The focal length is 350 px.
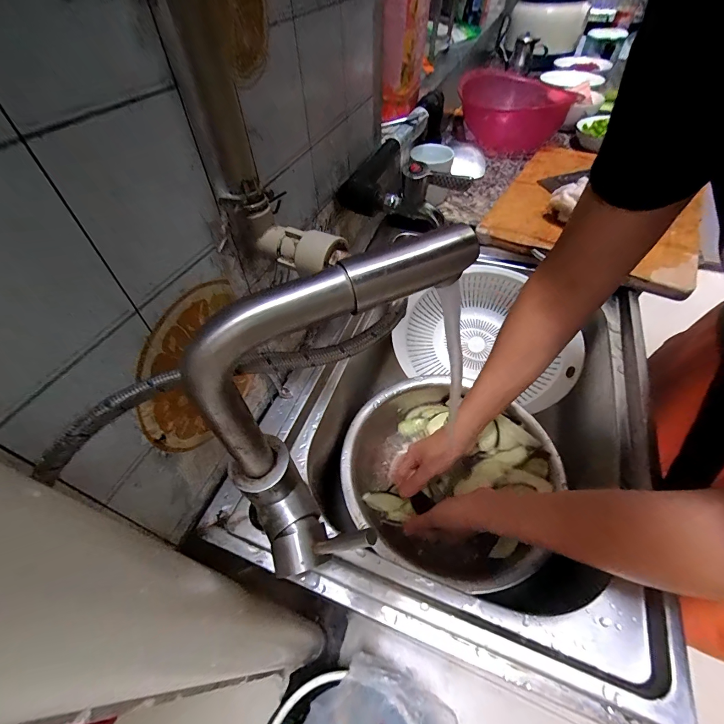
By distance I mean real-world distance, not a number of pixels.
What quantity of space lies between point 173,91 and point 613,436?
0.540 meters

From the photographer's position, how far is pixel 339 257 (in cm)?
24.9

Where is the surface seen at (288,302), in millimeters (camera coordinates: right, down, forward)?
(-33, -27, 158)

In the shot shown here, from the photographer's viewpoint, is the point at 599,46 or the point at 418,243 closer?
the point at 418,243

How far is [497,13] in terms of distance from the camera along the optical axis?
3.830ft

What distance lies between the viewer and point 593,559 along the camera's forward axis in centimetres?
26.9

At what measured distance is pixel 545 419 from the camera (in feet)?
1.672

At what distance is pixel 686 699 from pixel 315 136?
0.534 m

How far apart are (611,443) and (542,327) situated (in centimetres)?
19.9

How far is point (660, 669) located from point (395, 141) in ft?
2.001

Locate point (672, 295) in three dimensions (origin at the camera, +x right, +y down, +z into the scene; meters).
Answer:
(0.410, -0.087, 0.459)

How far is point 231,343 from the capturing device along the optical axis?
0.504 ft

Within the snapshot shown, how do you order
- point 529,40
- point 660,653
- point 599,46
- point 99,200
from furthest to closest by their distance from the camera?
1. point 599,46
2. point 529,40
3. point 660,653
4. point 99,200

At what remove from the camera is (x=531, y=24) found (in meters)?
1.093

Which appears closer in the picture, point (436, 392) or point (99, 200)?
point (99, 200)

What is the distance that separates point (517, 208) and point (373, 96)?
293 mm

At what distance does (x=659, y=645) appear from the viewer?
26.4 cm

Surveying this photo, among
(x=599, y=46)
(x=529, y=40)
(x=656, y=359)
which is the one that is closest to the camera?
(x=656, y=359)

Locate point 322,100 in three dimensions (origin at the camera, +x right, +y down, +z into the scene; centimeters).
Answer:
(-3.8, -25.2, 33.5)

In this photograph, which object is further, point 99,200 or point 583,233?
point 583,233

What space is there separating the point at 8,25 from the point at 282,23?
0.173 m

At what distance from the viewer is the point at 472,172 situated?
30.73 inches

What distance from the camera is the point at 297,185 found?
0.332 m
